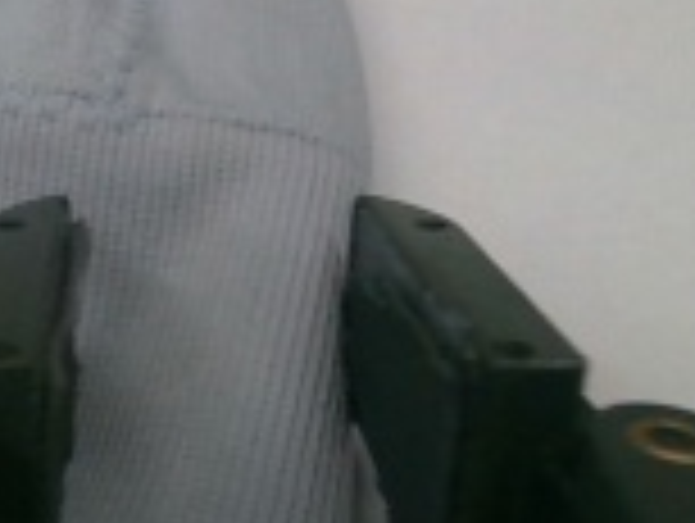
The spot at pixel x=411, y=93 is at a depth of 15 cm.
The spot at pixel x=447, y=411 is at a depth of 8 cm.
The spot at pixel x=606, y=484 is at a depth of 7 cm.
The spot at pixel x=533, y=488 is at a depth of 8 cm.
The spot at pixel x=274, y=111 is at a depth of 12 cm.
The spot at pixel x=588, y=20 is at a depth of 16 cm.
